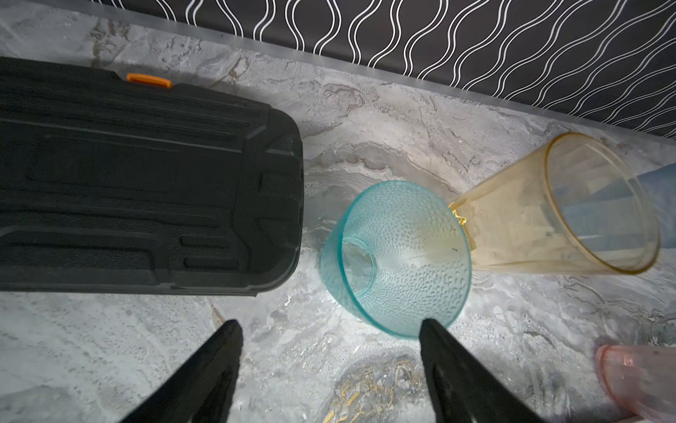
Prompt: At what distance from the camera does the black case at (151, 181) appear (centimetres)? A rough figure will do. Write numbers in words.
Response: Fifteen centimetres

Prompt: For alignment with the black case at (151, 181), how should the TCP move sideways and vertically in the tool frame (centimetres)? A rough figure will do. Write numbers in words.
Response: Twelve centimetres left, then three centimetres up

